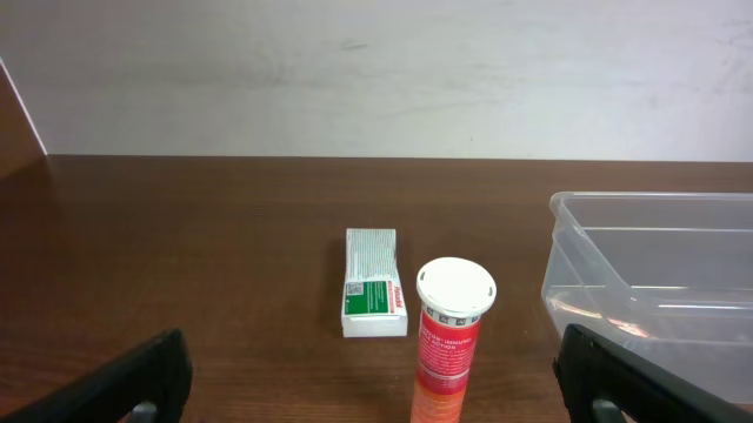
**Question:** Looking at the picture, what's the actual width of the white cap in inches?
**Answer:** 1.3 in

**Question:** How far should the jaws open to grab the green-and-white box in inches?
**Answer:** 1.8 in

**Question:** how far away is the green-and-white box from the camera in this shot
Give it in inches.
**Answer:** 11.6 in

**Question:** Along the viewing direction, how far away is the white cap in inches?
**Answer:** 6.4 in

